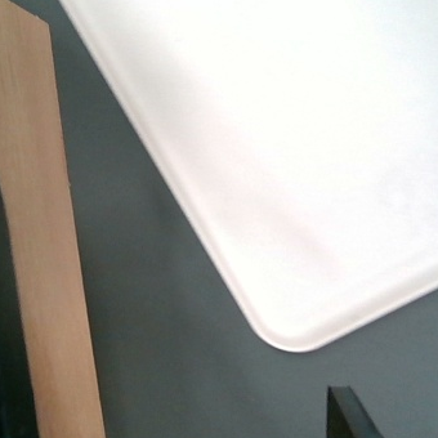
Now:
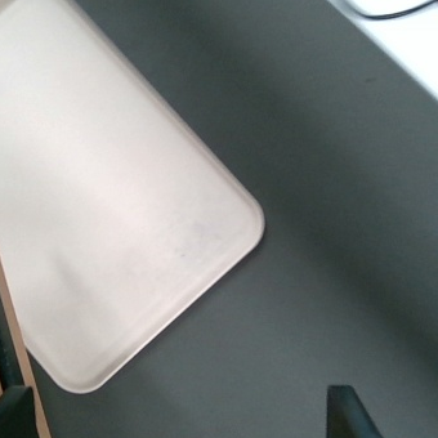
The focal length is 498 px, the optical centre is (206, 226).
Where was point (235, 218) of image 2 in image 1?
out of view
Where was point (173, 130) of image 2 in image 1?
out of view
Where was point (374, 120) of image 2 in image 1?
out of view
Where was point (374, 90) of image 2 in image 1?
out of view
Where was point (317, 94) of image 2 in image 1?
out of view
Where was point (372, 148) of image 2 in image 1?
out of view
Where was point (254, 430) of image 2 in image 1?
out of view
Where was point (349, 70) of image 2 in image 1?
out of view
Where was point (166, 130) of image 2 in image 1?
out of view
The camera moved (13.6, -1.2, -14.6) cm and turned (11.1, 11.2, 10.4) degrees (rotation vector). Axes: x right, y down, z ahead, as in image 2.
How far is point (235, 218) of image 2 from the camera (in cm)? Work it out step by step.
In image 1: out of view, so can't triangulate
Depth ≈ 51.2 cm
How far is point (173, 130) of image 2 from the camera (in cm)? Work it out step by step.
In image 1: out of view, so can't triangulate
Depth ≈ 52.0 cm
